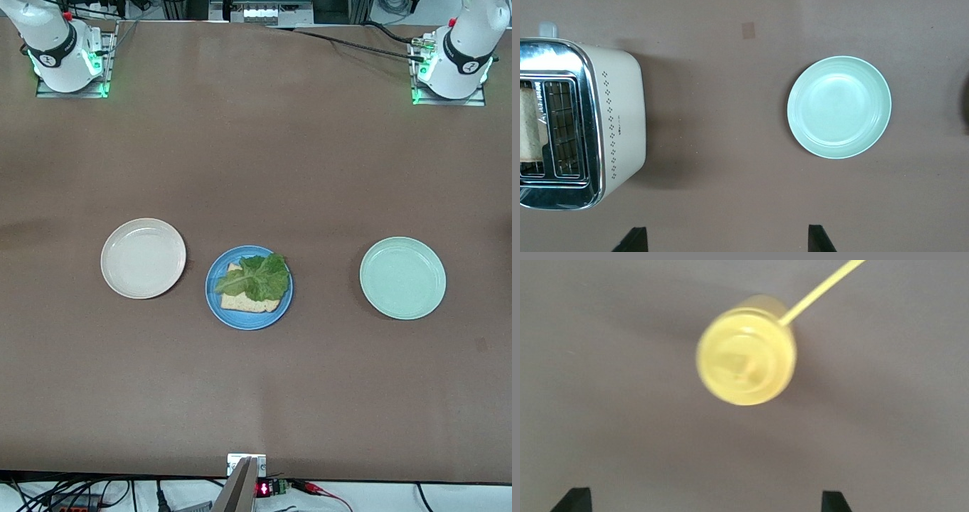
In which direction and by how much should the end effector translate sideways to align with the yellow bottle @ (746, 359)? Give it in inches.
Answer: Right 0.7 inches.
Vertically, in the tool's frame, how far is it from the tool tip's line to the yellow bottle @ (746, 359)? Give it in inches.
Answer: Up 1.9 inches.
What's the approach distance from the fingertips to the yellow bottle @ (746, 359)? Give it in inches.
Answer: 3.3 inches.
